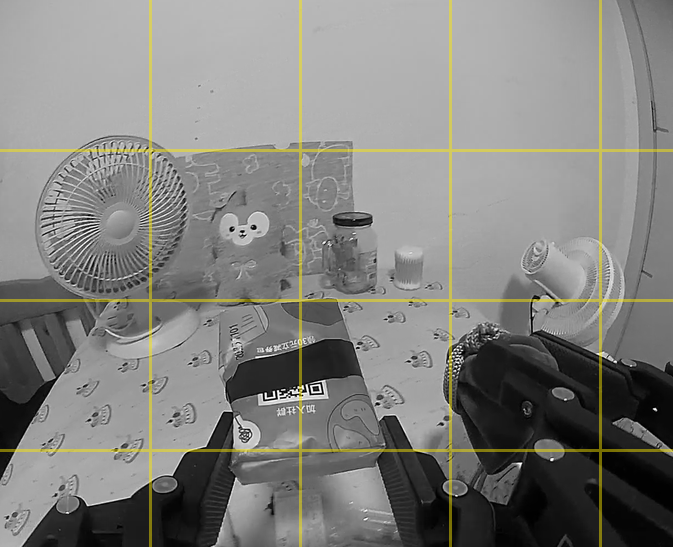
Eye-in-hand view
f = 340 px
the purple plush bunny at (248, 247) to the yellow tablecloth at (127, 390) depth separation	0.21m
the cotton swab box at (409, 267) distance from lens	0.64m
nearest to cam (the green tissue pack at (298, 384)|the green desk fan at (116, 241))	the green tissue pack
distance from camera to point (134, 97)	0.52m
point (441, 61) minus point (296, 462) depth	0.54m
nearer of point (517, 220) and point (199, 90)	point (199, 90)
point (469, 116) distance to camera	0.69m
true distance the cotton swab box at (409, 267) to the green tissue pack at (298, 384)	0.55m
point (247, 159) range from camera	0.62m
